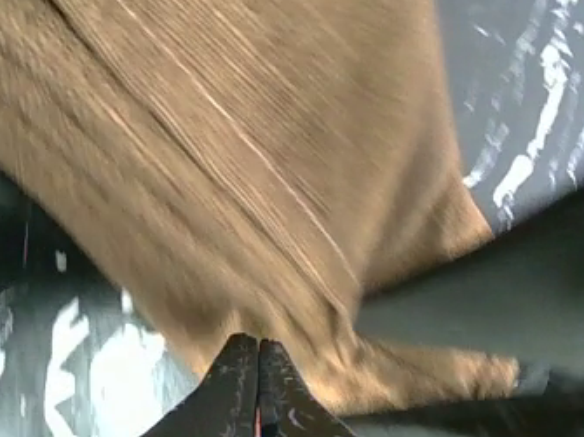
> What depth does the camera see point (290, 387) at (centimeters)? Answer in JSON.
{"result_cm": 10.9}
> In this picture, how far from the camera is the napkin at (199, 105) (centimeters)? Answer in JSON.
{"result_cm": 12.9}
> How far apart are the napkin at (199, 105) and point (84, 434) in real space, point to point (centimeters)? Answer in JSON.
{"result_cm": 7.7}
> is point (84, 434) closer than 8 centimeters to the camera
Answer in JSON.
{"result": false}
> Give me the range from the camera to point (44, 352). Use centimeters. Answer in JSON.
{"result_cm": 13.2}
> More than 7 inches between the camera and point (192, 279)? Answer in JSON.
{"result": false}
